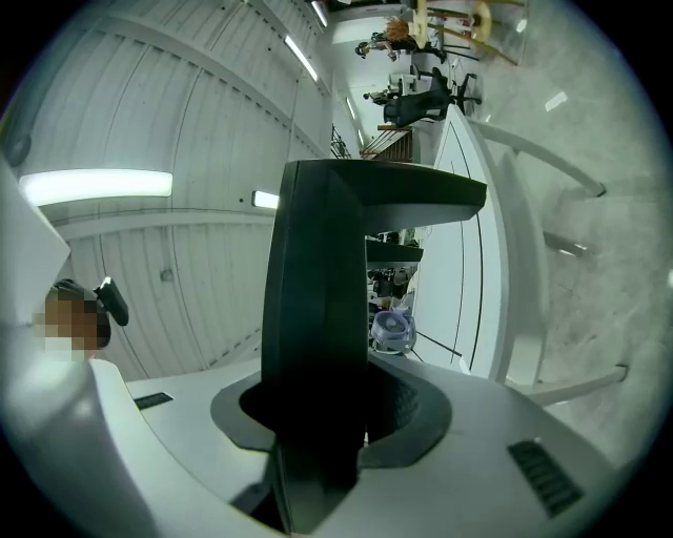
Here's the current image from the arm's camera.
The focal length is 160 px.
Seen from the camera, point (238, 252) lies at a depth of 1.99 metres.
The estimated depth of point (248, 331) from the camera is 2.33 metres.
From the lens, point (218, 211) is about 1.44 metres away.
